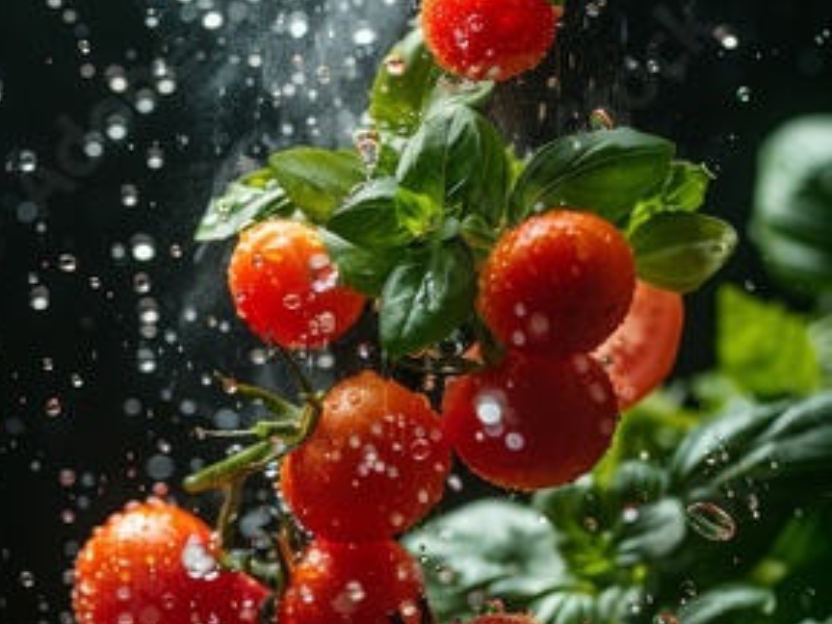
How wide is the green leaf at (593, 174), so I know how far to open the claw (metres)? I'd estimate 0.018m.
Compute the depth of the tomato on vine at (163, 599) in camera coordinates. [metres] The camera is 0.662m from the tomato on vine at (163, 599).
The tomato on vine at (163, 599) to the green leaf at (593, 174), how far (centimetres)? About 13.3cm apart.
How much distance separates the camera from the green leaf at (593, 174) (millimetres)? Depth: 634mm.
